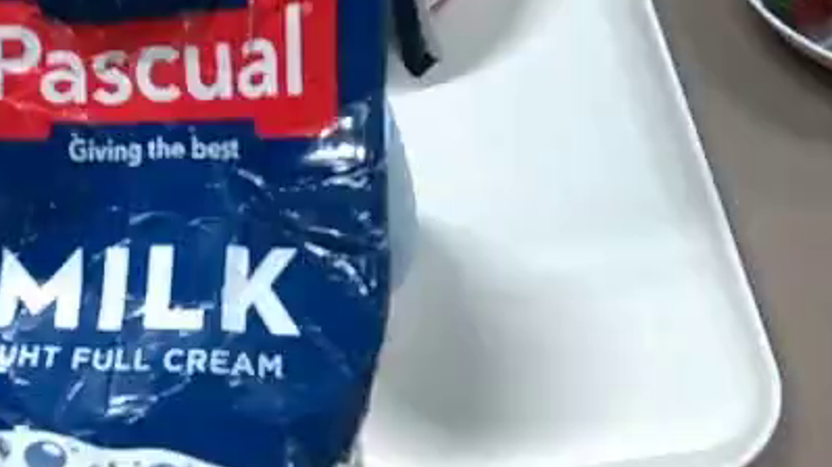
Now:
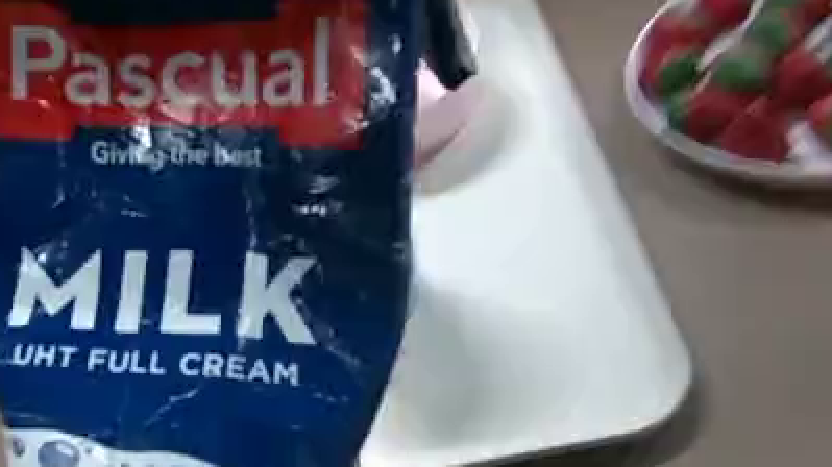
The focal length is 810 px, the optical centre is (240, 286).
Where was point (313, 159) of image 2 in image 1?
moved
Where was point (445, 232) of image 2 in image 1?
[443, 139]
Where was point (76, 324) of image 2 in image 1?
moved
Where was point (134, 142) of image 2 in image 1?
moved
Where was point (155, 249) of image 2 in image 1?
moved
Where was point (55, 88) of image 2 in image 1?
moved
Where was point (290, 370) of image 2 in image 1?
moved
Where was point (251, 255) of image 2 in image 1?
moved
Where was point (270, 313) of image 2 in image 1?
moved
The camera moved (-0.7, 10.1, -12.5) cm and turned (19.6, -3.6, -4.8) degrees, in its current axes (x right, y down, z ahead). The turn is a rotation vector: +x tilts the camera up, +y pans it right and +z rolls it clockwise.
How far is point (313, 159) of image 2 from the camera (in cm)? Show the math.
In image 1: it moved, so can't triangulate
Depth ≈ 9.9 cm
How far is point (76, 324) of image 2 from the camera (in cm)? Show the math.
In image 1: it moved, so can't triangulate
Depth ≈ 10.3 cm
